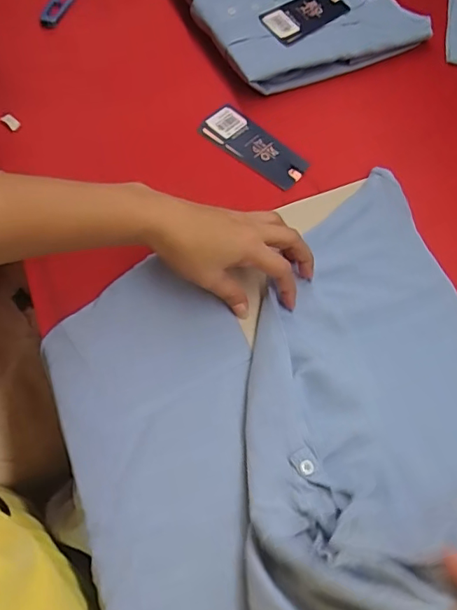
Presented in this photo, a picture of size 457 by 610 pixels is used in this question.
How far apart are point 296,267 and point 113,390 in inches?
7.67

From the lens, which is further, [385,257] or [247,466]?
[385,257]

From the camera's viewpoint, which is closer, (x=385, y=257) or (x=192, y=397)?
(x=192, y=397)

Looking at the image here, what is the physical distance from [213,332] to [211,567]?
0.585ft

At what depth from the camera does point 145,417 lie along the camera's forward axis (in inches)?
15.82

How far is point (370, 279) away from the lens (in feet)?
1.515

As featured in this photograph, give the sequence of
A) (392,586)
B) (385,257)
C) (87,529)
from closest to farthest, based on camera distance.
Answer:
1. (392,586)
2. (87,529)
3. (385,257)

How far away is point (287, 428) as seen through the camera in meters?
0.396

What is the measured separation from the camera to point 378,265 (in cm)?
47.0

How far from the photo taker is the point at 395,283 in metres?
0.462

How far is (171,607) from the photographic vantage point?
35.6cm

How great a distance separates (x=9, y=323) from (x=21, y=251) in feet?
0.938

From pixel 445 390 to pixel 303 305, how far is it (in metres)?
0.141

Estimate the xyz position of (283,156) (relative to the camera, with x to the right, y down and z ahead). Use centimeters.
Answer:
(5.9, -15.7, 52.4)

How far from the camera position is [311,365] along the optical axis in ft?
1.362

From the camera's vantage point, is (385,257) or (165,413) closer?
(165,413)

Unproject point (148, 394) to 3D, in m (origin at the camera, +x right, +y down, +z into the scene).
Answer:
(-0.064, 0.072, 0.411)

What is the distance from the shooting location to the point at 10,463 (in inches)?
22.30

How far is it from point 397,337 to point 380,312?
0.027 metres

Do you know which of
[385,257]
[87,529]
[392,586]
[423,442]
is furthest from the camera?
[385,257]

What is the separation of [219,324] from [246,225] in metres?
0.092

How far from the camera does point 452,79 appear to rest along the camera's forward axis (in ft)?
1.955

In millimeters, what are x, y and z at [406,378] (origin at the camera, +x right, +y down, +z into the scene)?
(152, 63, 426)
